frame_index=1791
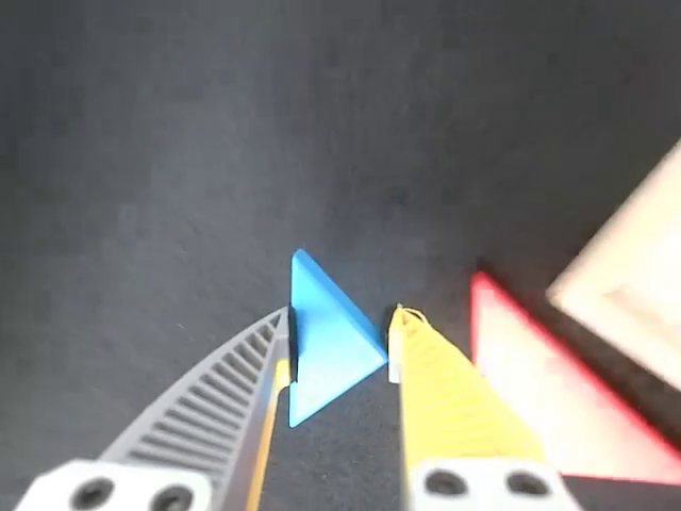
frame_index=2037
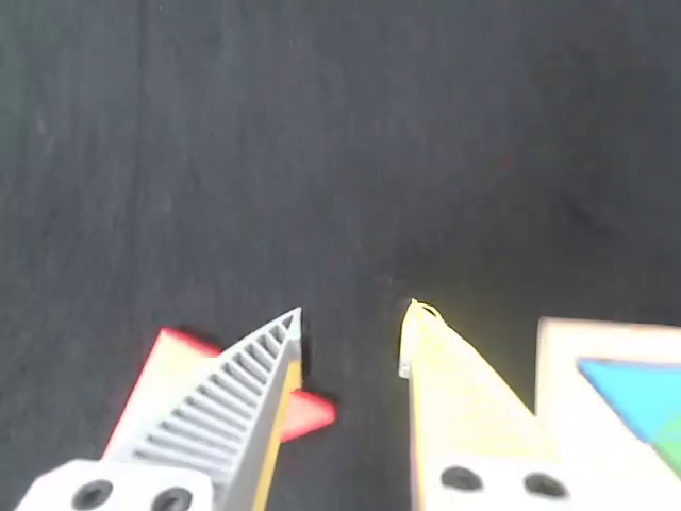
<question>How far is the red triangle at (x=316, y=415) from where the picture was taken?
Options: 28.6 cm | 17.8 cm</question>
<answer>17.8 cm</answer>
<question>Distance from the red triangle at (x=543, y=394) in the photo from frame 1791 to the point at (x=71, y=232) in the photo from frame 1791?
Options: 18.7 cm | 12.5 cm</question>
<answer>18.7 cm</answer>
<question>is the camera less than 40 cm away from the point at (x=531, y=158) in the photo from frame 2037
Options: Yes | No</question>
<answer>Yes</answer>
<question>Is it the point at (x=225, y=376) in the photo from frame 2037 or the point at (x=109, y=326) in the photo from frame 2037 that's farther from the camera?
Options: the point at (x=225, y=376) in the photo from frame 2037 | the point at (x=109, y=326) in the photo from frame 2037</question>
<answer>the point at (x=109, y=326) in the photo from frame 2037</answer>
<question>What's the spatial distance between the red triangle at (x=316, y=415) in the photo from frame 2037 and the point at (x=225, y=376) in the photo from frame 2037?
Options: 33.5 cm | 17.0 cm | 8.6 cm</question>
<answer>8.6 cm</answer>
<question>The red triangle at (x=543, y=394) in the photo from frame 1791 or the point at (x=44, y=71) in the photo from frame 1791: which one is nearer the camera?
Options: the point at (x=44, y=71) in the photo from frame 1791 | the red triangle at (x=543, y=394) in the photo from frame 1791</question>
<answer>the red triangle at (x=543, y=394) in the photo from frame 1791</answer>
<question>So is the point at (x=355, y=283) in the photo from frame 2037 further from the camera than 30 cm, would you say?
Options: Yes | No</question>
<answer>No</answer>
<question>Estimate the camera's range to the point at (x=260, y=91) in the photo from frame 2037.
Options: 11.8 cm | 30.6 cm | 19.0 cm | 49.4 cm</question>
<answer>19.0 cm</answer>
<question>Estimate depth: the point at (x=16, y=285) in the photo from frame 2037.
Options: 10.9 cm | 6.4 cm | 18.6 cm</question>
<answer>18.6 cm</answer>
